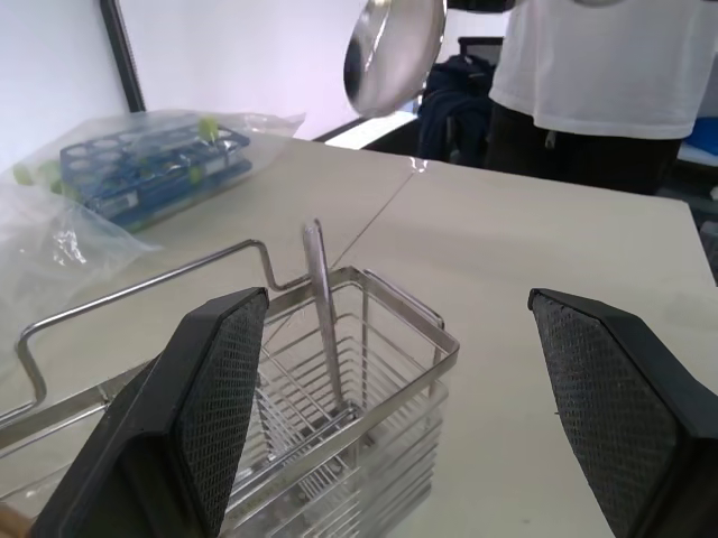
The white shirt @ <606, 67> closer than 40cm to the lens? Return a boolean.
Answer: false
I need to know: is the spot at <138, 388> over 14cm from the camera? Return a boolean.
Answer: false
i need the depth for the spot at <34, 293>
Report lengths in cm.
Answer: around 42.2cm
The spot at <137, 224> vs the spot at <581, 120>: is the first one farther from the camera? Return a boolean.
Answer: false
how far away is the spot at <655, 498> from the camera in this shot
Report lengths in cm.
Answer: around 6.2cm
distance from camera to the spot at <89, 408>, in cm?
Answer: around 19.2cm
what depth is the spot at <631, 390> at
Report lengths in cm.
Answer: around 6.7cm
